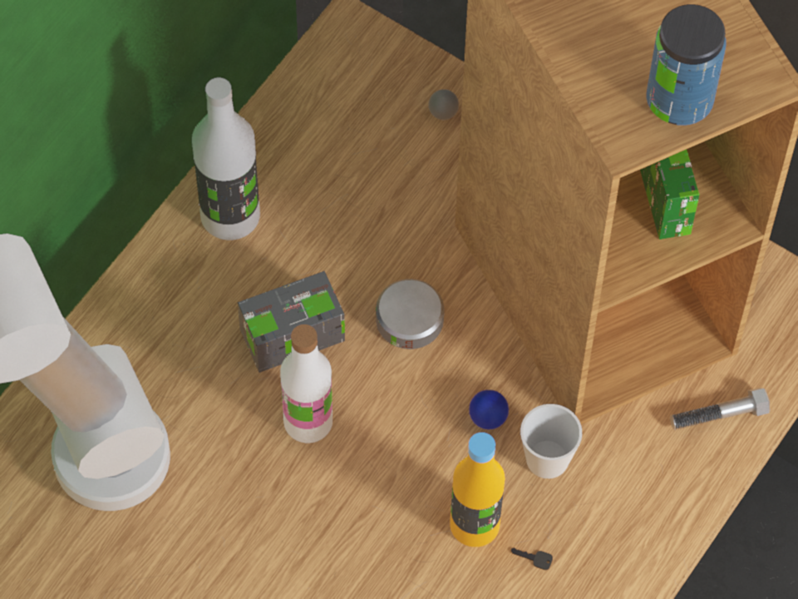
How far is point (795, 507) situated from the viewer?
13.848 feet

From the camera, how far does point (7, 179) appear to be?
3187 mm

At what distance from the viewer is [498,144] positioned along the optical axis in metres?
3.077

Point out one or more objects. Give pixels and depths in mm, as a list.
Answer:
- key [536, 558]: 3198 mm

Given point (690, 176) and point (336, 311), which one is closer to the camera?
point (690, 176)

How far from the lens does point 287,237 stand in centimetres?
340.1

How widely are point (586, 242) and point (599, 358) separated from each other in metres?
0.427

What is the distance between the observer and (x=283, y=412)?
3.239 metres

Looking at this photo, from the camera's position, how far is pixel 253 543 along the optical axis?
126.28 inches

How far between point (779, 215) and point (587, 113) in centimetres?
97.6

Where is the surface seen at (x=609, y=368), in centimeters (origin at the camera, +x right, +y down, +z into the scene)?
(26.1, 8.6, 331.0)

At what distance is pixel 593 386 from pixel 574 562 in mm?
232

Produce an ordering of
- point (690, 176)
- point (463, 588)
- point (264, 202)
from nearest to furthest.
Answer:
point (690, 176), point (463, 588), point (264, 202)

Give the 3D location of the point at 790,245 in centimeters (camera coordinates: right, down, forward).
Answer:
(54.6, -7.6, 373.2)

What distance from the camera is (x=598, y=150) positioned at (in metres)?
2.750

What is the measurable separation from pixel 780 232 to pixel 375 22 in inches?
25.53

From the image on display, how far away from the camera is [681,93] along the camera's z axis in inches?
106.50

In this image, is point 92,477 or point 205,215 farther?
point 205,215
